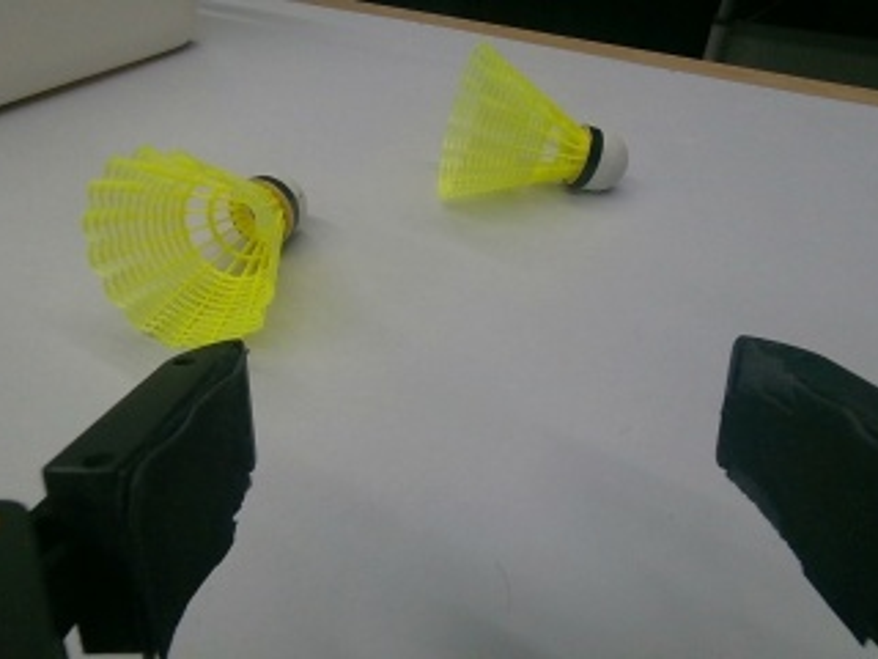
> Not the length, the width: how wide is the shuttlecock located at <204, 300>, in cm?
6.0 centimeters
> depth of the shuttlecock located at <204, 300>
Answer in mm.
207 millimeters
